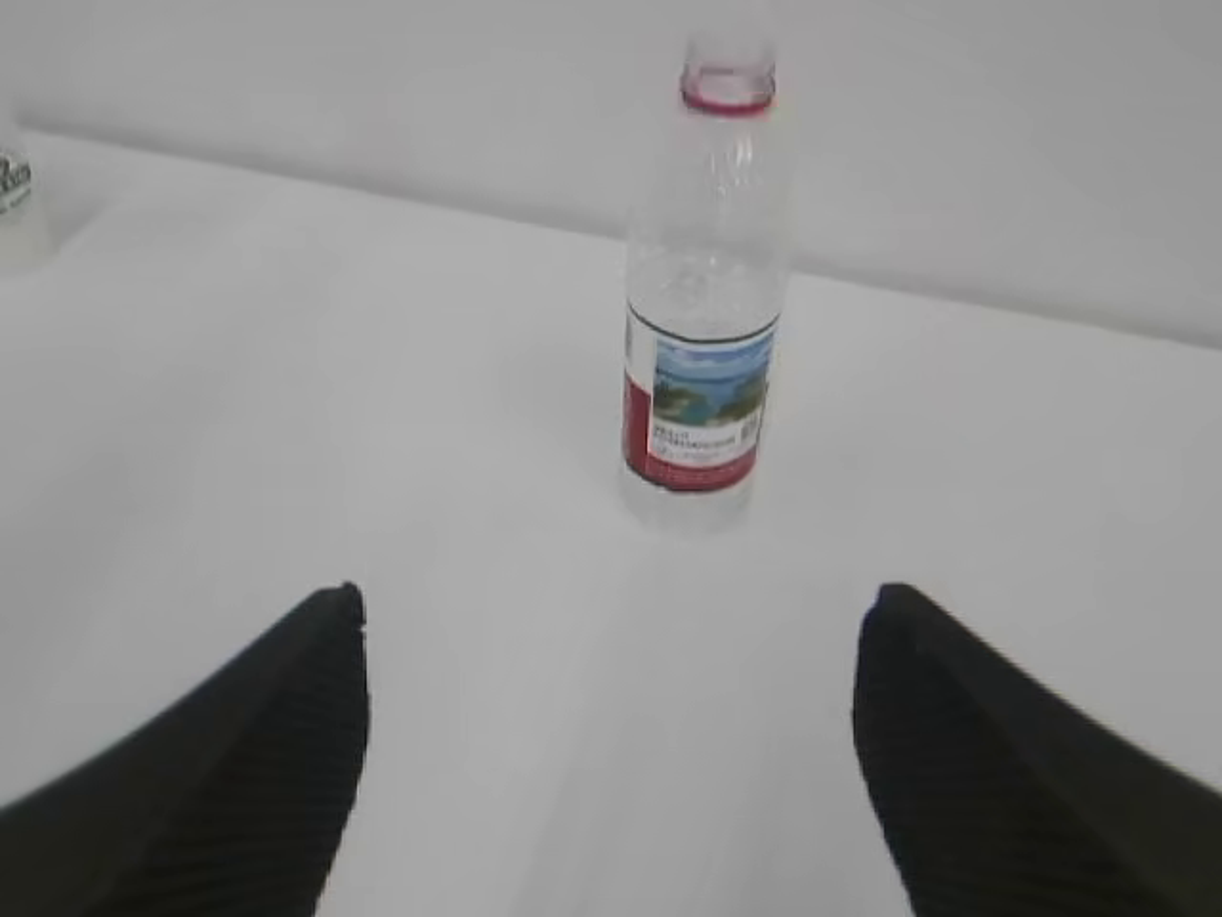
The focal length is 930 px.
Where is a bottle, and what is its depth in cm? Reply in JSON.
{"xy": [711, 218], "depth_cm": 34.0}
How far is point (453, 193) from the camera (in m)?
0.670
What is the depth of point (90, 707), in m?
0.374
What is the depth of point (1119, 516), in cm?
45.8
